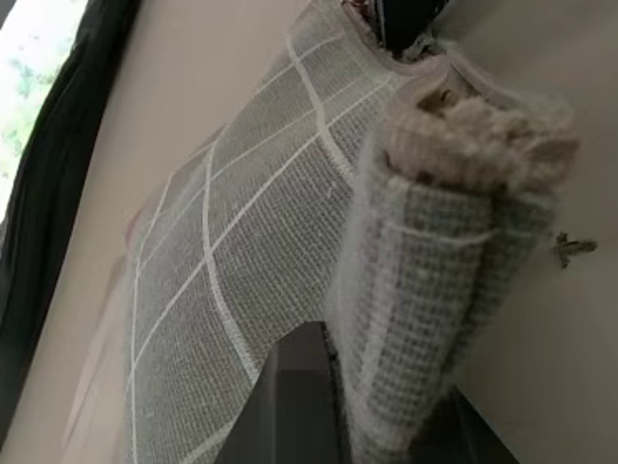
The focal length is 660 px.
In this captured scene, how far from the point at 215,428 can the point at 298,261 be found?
0.105ft

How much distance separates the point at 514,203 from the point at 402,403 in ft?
0.07

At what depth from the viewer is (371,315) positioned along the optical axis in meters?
0.06

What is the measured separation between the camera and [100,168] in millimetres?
448

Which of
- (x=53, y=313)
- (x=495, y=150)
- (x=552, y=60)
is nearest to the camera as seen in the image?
(x=495, y=150)

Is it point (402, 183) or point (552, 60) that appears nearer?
point (402, 183)

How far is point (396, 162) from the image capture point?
0.06m

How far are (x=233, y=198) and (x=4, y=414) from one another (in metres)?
0.29

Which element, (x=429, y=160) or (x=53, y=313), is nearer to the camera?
(x=429, y=160)

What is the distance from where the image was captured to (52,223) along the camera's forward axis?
1.442ft

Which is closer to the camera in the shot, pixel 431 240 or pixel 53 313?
pixel 431 240

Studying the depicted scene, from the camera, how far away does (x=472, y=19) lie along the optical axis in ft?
0.57

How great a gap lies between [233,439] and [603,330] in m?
0.06

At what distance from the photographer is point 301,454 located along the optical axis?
0.06 m

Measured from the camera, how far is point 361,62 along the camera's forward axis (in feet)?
0.53

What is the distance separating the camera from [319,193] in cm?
12.0

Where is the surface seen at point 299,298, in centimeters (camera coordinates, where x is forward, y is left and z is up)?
(11.0, 0.2, -1.1)

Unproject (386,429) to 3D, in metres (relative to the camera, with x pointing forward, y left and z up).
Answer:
(0.063, -0.007, -0.019)

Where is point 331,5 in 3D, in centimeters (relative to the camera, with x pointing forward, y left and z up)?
(18.4, -0.6, 6.1)

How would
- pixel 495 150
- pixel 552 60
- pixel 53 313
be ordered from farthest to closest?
pixel 53 313 > pixel 552 60 > pixel 495 150

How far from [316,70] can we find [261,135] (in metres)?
0.02

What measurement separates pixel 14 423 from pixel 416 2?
1.043ft

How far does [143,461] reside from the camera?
12.0 centimetres
